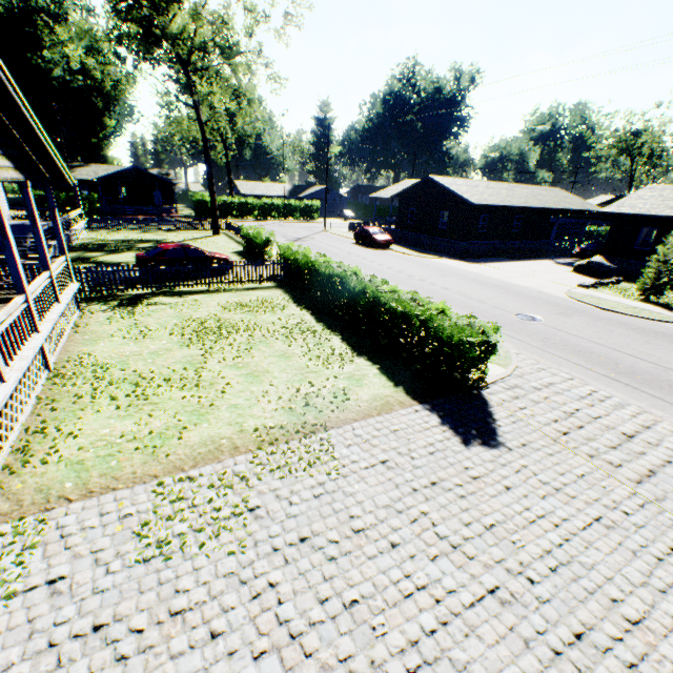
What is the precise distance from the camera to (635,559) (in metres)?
4.90

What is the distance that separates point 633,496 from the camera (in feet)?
19.6

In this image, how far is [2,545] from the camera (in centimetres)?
459

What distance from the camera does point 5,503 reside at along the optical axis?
17.0 ft

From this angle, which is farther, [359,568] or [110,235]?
[110,235]

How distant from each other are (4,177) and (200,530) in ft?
29.0

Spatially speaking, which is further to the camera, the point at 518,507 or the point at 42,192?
the point at 42,192

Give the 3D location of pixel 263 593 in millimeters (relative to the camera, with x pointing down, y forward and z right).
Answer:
(3226, 4223, -917)

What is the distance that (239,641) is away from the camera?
3.76 metres

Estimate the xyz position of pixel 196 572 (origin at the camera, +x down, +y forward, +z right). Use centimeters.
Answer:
(309, 441, -184)

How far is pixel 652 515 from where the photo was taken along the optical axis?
18.5 feet

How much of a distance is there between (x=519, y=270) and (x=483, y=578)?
25.5 m

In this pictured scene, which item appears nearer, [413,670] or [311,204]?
[413,670]

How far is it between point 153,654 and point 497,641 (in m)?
3.85

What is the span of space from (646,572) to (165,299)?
638 inches

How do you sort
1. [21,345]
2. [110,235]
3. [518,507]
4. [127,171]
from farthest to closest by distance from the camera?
[127,171] > [110,235] > [21,345] > [518,507]

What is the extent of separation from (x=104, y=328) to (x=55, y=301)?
1665 mm

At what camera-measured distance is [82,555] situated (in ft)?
14.8

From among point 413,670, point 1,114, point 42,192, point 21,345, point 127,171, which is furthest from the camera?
point 127,171

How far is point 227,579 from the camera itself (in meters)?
4.35

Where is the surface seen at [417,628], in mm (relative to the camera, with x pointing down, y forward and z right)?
(3447, 3975, 963)

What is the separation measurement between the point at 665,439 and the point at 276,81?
32.7 m

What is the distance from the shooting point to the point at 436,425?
7.55 meters
